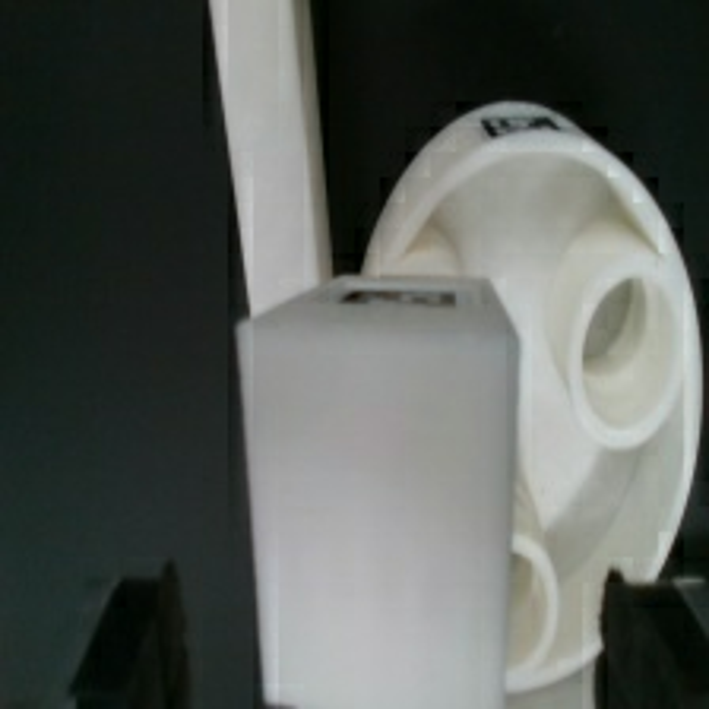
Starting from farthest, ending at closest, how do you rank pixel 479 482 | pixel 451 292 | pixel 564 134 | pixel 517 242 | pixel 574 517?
pixel 574 517, pixel 517 242, pixel 564 134, pixel 451 292, pixel 479 482

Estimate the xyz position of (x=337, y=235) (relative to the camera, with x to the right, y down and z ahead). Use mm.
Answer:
(-7, -21, 165)

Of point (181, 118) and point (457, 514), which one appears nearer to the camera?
point (457, 514)

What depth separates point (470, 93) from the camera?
15.3 centimetres

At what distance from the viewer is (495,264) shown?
6.25 inches

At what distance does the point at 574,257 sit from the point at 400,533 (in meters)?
0.105

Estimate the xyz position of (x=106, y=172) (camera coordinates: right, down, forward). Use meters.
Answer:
(-0.082, -0.032, 0.163)

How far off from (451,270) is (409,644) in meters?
0.086

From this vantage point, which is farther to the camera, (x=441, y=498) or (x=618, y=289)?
(x=618, y=289)

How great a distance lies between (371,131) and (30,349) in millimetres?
129

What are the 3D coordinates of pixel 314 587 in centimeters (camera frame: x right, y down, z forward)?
(-0.6, 1.9, 7.0)

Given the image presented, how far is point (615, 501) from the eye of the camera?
0.174 meters

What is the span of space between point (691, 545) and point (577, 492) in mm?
50

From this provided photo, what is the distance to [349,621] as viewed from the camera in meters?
0.071

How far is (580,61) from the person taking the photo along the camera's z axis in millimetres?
149

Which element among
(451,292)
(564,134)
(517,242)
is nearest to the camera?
(451,292)

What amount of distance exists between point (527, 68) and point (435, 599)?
0.114m

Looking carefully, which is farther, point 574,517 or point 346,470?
point 574,517

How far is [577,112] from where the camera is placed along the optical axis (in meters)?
0.153

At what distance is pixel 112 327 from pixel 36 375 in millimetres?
32

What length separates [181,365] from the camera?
17.7cm

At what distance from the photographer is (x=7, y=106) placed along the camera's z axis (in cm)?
15.9

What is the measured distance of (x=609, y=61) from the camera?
149mm
